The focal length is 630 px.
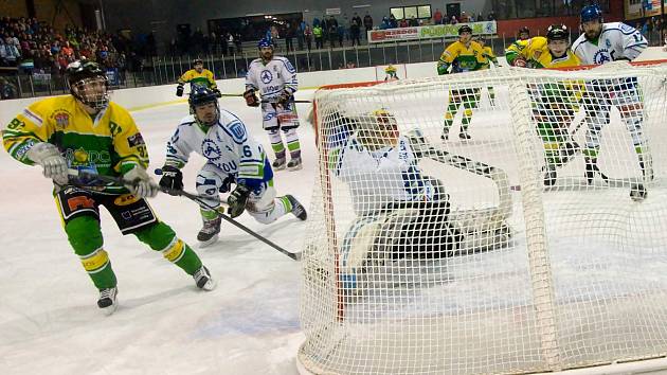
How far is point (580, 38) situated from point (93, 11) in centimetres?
1947

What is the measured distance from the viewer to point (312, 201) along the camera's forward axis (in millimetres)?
1995

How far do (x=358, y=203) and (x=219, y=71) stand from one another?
13.9 m

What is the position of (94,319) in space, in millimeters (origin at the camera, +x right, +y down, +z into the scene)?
(-925, 511, 2449)

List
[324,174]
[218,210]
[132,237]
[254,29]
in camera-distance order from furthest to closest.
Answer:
1. [254,29]
2. [132,237]
3. [218,210]
4. [324,174]

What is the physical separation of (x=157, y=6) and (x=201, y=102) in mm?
18778

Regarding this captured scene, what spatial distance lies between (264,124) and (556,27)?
2.80 meters

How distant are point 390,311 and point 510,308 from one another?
386 millimetres

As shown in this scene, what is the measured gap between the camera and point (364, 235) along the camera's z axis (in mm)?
2082

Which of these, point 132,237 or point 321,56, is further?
point 321,56

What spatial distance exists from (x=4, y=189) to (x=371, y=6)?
52.3ft

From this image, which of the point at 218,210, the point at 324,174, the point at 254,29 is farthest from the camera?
the point at 254,29

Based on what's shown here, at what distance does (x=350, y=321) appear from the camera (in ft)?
6.51

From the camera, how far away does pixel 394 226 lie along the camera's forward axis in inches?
82.9

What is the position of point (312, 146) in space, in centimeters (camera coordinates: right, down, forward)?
(-22, -44, 676)

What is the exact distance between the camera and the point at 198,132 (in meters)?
3.13

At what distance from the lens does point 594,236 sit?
2.23 meters

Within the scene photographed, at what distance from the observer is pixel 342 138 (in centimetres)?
200

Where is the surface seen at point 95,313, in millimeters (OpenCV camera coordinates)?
(-947, 500, 2518)

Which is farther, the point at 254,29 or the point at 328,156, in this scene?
the point at 254,29

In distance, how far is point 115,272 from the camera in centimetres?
304

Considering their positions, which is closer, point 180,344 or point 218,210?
point 180,344

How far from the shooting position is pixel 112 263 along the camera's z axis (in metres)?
3.21
